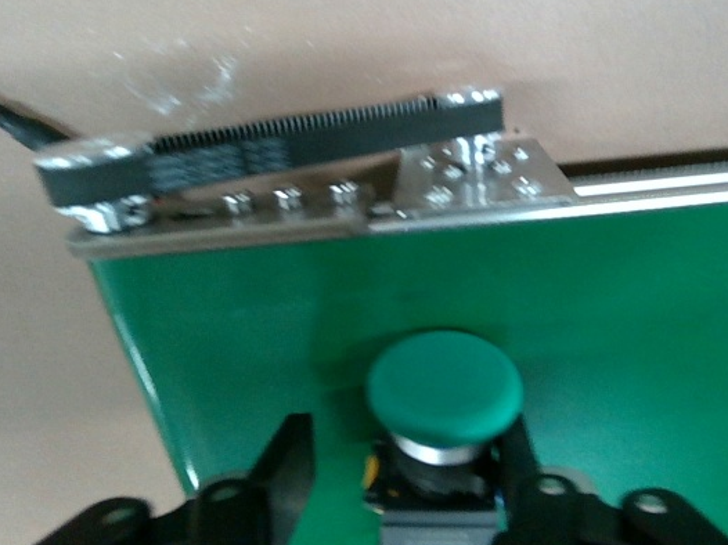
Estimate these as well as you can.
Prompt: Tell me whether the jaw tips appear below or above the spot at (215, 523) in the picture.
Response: In the picture, the jaw tips are above the spot at (215, 523).

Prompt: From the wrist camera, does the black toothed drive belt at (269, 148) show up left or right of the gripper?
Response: Going by the photo, left.

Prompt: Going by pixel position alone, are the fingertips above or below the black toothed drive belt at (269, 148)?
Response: The fingertips appear below the black toothed drive belt at (269, 148) in the 2D image.

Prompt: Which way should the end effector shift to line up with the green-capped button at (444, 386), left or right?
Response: Easy: right.

